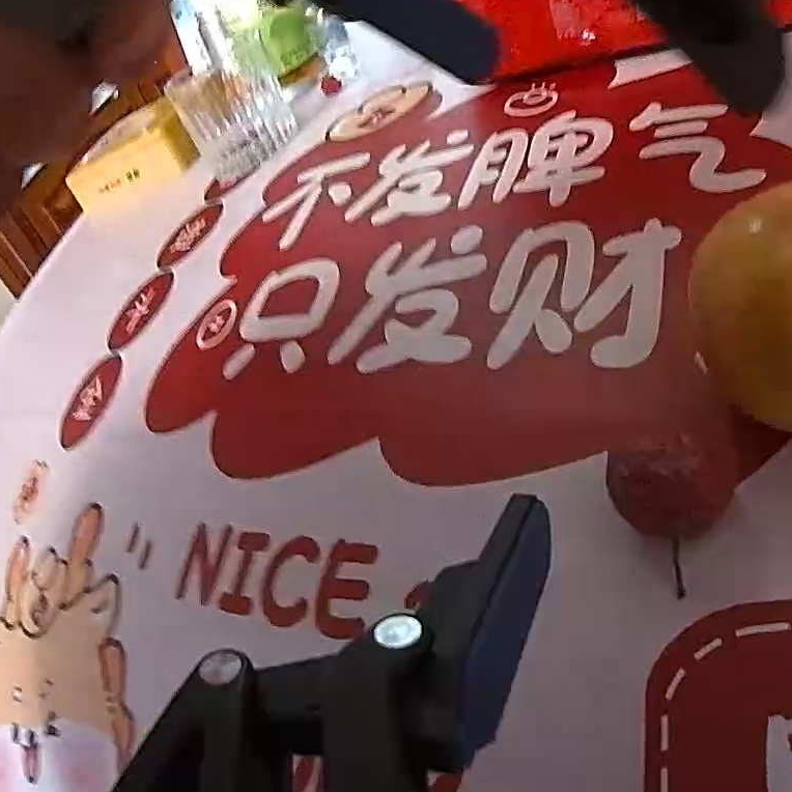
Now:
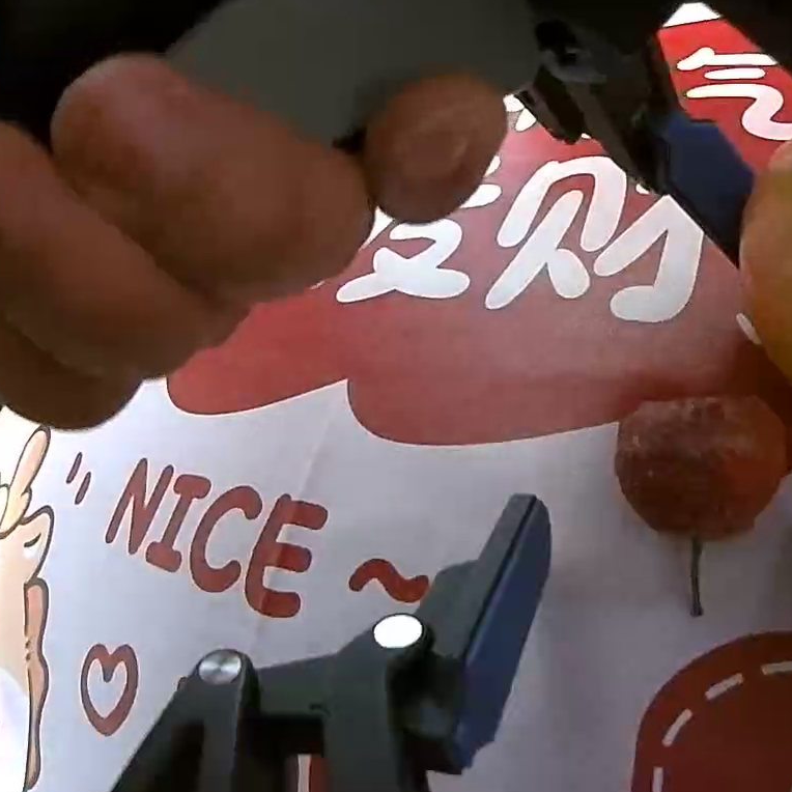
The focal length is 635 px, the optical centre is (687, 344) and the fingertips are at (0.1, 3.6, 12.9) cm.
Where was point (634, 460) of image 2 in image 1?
[621, 482]
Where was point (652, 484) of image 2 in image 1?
[637, 500]
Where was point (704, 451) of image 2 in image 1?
[676, 472]
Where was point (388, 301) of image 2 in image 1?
[405, 368]
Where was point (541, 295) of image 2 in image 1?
[533, 353]
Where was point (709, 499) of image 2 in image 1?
[683, 507]
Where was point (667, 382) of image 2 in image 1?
[642, 416]
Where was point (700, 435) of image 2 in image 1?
[671, 459]
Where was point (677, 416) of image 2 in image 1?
[652, 444]
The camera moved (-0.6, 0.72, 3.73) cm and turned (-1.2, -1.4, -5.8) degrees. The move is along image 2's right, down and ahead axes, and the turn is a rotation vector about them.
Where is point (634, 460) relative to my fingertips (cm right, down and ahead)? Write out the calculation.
In image 1: (621, 482)
Lens distortion: too large to triangulate
Depth by eye ≈ 11.6 cm
Right of the camera = (x - centre x) * depth / focal length = (634 - 687) * 11.6 / 635 = -1.0 cm
Down from the camera = (y - centre y) * depth / focal length = (460 - 344) * 11.6 / 635 = 2.1 cm
Offset = (right, down, depth) - fingertips = (-1.0, 2.1, 11.6) - (0.1, 3.6, 12.9) = (-1.1, -1.5, -1.3) cm
If I closed now, would that point be between the fingertips? maybe
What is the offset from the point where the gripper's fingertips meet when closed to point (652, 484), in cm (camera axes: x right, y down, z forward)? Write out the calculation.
In image 1: (637, 500)
Lens distortion: too large to triangulate
Depth by eye ≈ 11.4 cm
Right of the camera = (x - centre x) * depth / focal length = (652 - 687) * 11.4 / 635 = -0.6 cm
Down from the camera = (y - centre y) * depth / focal length = (484 - 344) * 11.4 / 635 = 2.5 cm
Offset = (right, down, depth) - fingertips = (-0.6, 2.5, 11.4) - (0.1, 3.6, 12.9) = (-0.7, -1.1, -1.5) cm
If I closed now, would that point be between the fingertips? maybe
